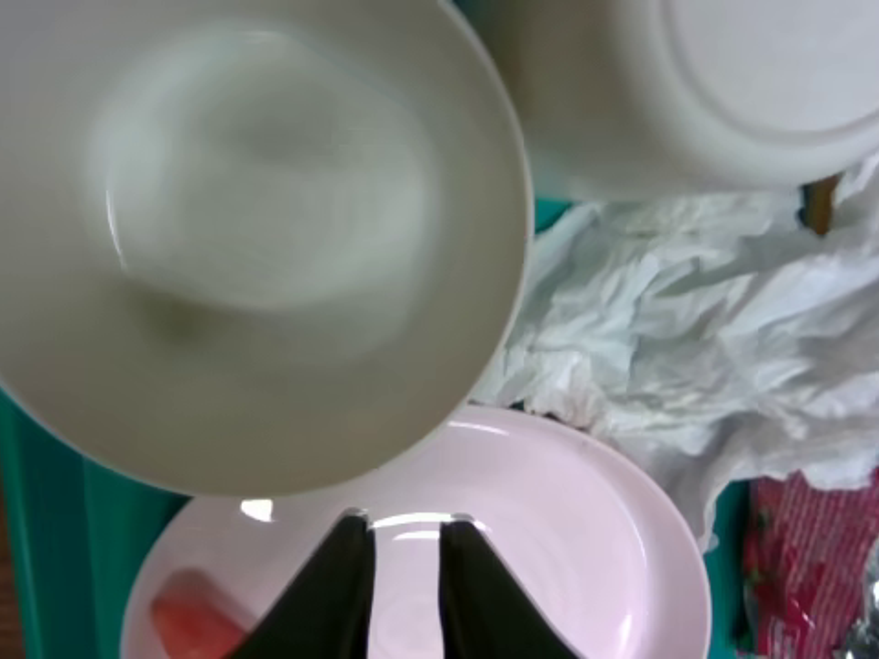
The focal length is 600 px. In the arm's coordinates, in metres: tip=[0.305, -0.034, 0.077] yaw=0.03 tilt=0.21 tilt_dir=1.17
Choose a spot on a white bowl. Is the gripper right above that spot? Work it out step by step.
White bowl: at (226, 198)
Going straight down, the gripper lands at: (387, 421)
Offset right in the image: about -0.040 m
Offset up in the image: about 0.050 m
Image right, in the arm's axes = (cos(yaw), sin(yaw)) = (cos(0.03), sin(0.03)) = (1.000, 0.030)
Image up, in the arm's axes = (-sin(yaw), cos(yaw)) = (-0.030, 1.000)
Move = offset right * image right + offset up * image up = -0.040 * (1.000, 0.030) + 0.050 * (-0.030, 1.000) = (-0.042, 0.049) m
Goal = tip + move = (0.305, -0.034) + (-0.042, 0.049) = (0.263, 0.015) m
Distance to move = sqrt((-0.042)^2 + 0.049^2) = 0.065 m
Lined up (within 0.02 m)? 0.065 >= 0.02, so no
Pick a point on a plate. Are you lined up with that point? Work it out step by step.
Plate: at (586, 531)
Going straight down, the gripper lands at: (387, 421)
Offset right in the image: about 0.068 m
Offset up in the image: about -0.058 m
Image right, in the arm's axes = (cos(yaw), sin(yaw)) = (cos(0.03), sin(0.03)) = (1.000, 0.030)
Image up, in the arm's axes = (-sin(yaw), cos(yaw)) = (-0.030, 1.000)
Move = offset right * image right + offset up * image up = 0.068 * (1.000, 0.030) + (-0.058) * (-0.030, 1.000) = (0.070, -0.056) m
Goal = tip + move = (0.305, -0.034) + (0.070, -0.056) = (0.375, -0.090) m
Distance to move = sqrt(0.070^2 + (-0.056)^2) = 0.090 m
Lined up (within 0.02 m)? 0.090 >= 0.02, so no
